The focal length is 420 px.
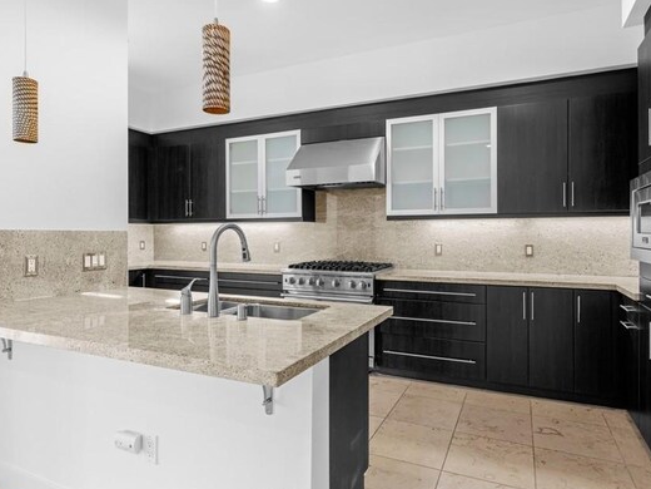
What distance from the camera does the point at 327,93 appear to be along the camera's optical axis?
4.07 meters

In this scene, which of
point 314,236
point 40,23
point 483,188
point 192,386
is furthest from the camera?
point 314,236

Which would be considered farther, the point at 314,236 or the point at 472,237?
the point at 314,236

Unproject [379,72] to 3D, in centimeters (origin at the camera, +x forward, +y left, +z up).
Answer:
(382, -51, 158)

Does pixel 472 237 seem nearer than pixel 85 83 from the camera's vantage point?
No

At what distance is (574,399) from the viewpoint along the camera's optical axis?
3.03 metres

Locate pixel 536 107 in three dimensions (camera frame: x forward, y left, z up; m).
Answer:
(3.26, -1.70, 1.10)

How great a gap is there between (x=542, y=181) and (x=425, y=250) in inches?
48.4

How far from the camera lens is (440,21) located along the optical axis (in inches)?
130

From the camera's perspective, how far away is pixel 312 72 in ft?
13.6

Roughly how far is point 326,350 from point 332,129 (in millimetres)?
3199

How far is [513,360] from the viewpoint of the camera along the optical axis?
10.4ft

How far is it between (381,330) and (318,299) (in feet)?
2.13

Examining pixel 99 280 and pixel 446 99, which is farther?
pixel 446 99

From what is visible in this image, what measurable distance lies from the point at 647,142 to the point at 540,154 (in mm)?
1060

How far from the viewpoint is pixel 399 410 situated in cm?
299

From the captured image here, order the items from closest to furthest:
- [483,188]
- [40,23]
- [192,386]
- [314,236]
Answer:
[192,386] → [40,23] → [483,188] → [314,236]

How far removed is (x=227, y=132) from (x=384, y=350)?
2909 mm

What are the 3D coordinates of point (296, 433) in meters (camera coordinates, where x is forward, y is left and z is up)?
(1.46, 0.10, -0.66)

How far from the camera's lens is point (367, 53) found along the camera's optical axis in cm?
387

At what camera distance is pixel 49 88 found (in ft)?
8.03

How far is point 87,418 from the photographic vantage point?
6.38 feet

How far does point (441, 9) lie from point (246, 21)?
5.02 ft
